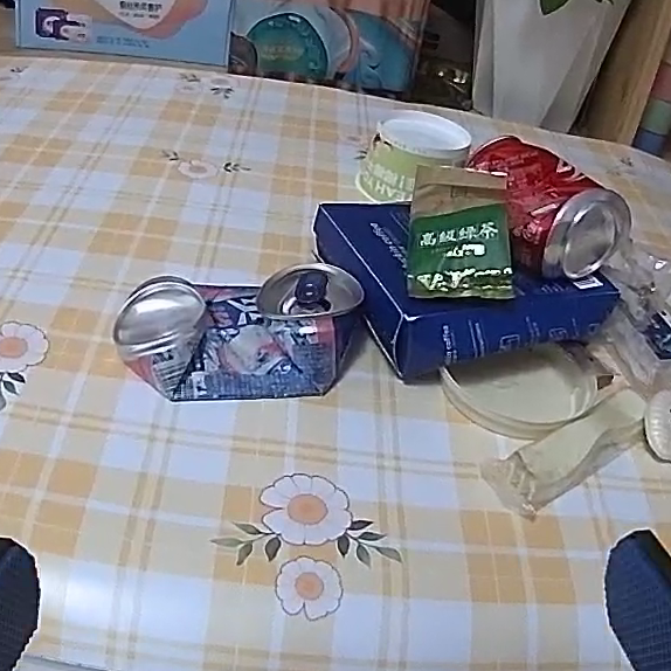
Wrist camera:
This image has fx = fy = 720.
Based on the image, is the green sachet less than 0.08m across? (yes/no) Yes.
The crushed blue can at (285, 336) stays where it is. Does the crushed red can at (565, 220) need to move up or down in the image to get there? Down.
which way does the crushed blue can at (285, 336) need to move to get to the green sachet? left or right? Right.
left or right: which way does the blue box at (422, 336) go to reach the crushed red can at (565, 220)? Right.
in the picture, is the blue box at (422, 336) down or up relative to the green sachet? Down.
